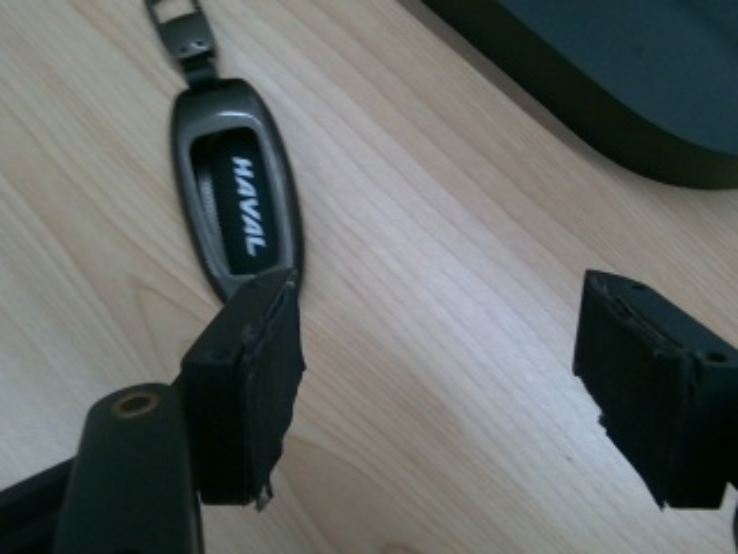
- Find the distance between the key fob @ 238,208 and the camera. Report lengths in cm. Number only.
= 17.9
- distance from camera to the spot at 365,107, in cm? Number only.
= 20.6
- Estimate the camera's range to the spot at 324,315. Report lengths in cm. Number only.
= 18.6
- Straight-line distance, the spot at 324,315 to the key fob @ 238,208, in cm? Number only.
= 4.9
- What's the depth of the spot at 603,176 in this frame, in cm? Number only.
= 19.9
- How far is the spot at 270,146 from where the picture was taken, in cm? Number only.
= 18.2
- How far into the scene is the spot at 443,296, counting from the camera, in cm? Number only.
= 18.8
